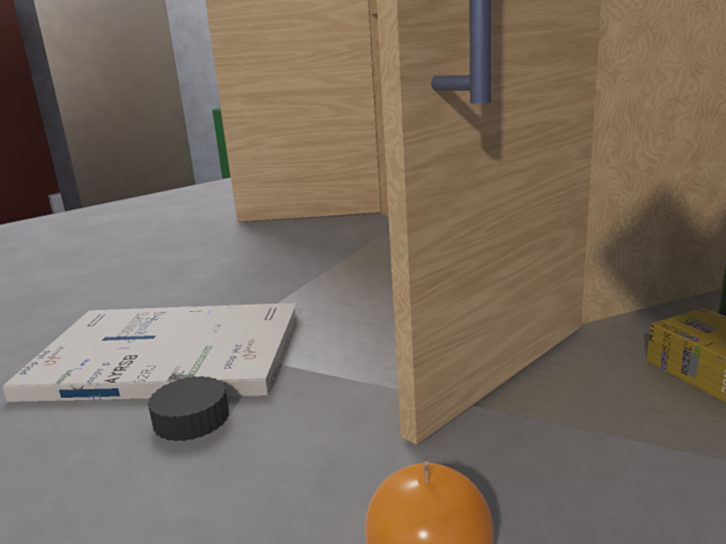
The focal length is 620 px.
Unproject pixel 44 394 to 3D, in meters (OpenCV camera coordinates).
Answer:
(-0.255, 0.098, 0.497)

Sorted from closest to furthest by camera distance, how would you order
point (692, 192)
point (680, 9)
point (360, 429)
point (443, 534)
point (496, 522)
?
point (443, 534), point (496, 522), point (360, 429), point (680, 9), point (692, 192)

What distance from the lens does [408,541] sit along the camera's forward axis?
10.88 inches

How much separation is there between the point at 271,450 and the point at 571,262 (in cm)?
28.0

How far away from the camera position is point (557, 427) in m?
0.420

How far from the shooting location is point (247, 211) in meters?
0.955

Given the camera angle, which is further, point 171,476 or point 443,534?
point 171,476

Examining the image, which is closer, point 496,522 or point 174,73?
point 496,522

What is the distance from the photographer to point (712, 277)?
60.3 cm

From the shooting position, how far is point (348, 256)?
78.2 cm

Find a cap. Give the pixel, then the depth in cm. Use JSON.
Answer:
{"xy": [189, 408], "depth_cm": 43.7}

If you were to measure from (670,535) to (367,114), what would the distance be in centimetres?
70.2

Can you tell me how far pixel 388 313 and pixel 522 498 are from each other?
276 millimetres

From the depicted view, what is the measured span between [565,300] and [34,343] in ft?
1.627

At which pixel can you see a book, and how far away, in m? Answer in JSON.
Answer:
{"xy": [159, 353], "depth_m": 0.532}

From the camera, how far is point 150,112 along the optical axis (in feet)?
6.509

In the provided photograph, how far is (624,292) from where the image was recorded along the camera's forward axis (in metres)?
0.568

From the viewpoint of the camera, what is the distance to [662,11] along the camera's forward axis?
19.25 inches

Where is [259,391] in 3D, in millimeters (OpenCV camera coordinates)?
(-81, 93, 482)
